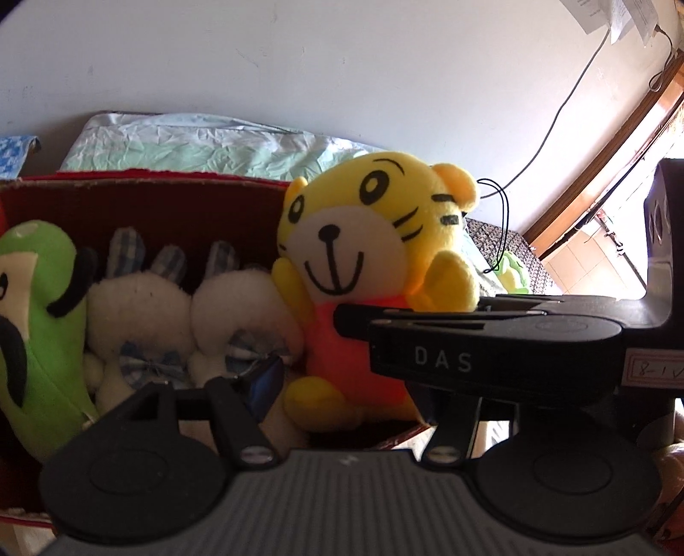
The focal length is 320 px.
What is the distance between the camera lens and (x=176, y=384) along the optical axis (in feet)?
0.504

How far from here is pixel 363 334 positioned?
15.7 cm

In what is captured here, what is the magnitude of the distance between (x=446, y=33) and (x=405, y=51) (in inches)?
4.24

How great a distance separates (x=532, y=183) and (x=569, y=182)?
31.8cm

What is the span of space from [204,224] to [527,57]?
87.5 cm

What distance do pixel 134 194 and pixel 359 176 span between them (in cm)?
14.6

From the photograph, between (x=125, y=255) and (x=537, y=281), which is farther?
(x=537, y=281)

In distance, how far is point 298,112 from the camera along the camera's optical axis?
568mm

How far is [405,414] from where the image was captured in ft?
0.548

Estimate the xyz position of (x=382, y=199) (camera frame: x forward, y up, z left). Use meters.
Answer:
(0.161, 0.044, -0.016)

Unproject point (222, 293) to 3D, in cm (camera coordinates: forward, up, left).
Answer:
(16.9, -0.5, 7.3)

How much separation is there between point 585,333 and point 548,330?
0.035 ft

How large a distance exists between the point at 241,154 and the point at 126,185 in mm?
330

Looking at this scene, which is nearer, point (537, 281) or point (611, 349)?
point (611, 349)

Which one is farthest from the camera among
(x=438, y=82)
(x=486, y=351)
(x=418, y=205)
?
(x=438, y=82)

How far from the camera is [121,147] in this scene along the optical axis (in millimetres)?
334

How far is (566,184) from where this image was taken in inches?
47.24

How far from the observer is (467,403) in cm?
8.5

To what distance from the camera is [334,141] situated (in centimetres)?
60.3

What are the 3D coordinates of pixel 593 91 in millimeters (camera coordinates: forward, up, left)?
(734, 696, -870)

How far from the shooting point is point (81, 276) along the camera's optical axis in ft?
0.310

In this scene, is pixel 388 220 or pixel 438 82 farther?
pixel 438 82

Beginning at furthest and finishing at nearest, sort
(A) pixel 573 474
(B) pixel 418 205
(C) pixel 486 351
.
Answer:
(B) pixel 418 205, (C) pixel 486 351, (A) pixel 573 474
